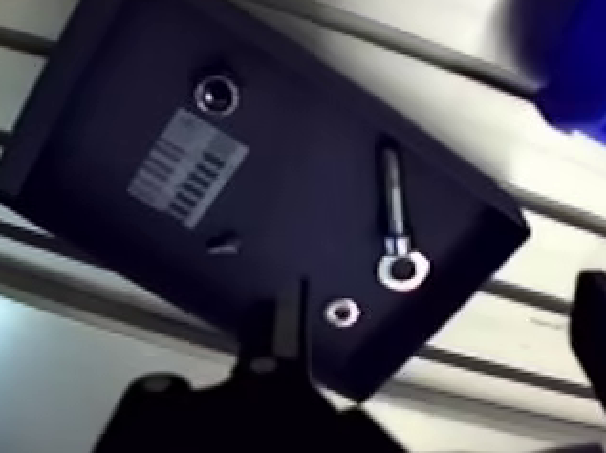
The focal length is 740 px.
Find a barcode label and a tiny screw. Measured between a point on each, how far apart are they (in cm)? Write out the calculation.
Barcode label: at (182, 165), depth ~ 32.3 cm
Tiny screw: at (222, 241), depth ~ 33.8 cm
Gap in the image plane ~ 3.8 cm
Depth gap = 33.8 - 32.3 = 1.5 cm
Distance = sqrt(gap in the image plane**2 + depth gap**2) = sqrt(3.8**2 + 1.5**2) = 4.1 cm
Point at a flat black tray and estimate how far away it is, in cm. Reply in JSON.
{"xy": [100, 62], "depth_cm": 29.9}
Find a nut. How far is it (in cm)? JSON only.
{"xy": [215, 94], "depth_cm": 30.1}
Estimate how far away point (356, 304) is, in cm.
35.9
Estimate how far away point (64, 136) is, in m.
0.316
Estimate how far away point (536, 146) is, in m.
0.323
